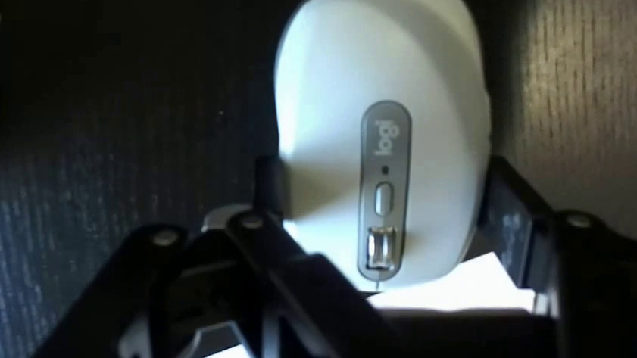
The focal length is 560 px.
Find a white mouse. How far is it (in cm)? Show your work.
Position in the image: (381, 92)
Edge pixels: (280, 135), (490, 122)
Size in the image = √((490 - 280)² + (135 - 122)²) = 210 px
Physical size ≈ 6.1 cm
Distance = focal length · physical size / size in the image = 560 · 6.1 / 210 = 16.3 cm
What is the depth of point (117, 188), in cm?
23.5
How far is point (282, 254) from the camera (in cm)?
10.9
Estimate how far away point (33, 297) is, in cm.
24.7
